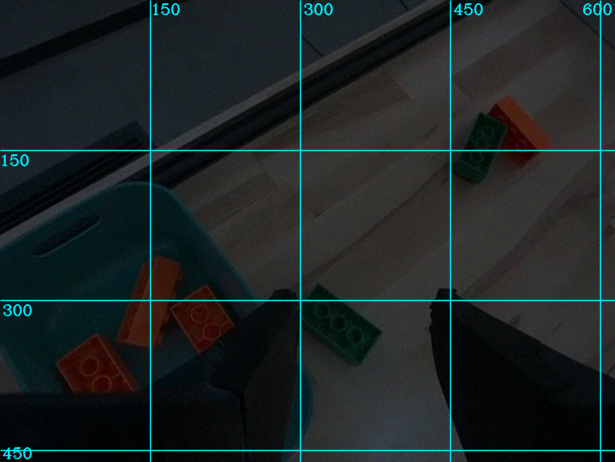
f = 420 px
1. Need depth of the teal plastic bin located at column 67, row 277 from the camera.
31.5 cm
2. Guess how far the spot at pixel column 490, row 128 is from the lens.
39.3 cm
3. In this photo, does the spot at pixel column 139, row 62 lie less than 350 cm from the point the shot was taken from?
yep
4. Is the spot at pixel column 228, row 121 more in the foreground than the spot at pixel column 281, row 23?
yep
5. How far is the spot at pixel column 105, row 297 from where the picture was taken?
33.0 cm
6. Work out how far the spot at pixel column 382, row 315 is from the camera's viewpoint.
34.5 cm
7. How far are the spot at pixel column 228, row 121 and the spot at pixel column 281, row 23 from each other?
132.7 cm
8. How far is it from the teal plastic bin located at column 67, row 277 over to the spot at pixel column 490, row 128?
38.7 cm
